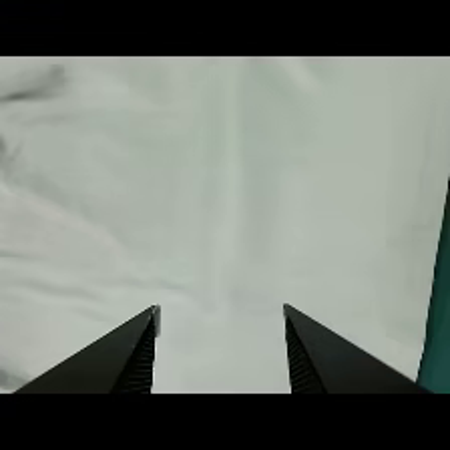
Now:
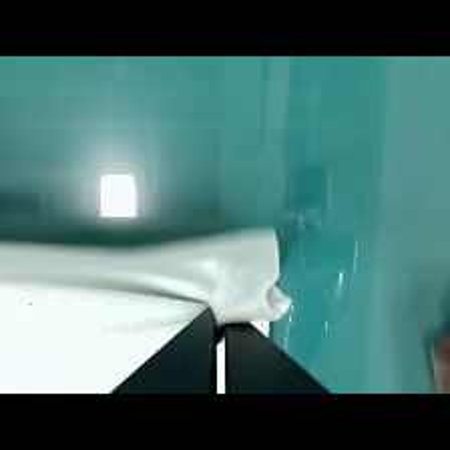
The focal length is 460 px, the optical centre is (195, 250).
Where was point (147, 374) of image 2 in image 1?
on the gripper
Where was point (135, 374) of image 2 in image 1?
on the gripper
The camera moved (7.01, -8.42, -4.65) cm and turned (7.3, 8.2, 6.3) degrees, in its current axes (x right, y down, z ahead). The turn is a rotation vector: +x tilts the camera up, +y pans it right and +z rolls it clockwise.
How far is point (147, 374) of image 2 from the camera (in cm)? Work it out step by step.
Match in image 1: it moves with the camera, so can't triangulate
Depth by eye: about 11.2 cm
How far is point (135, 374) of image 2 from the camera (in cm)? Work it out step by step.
Match in image 1: it moves with the camera, so can't triangulate
Depth by eye: about 11.2 cm
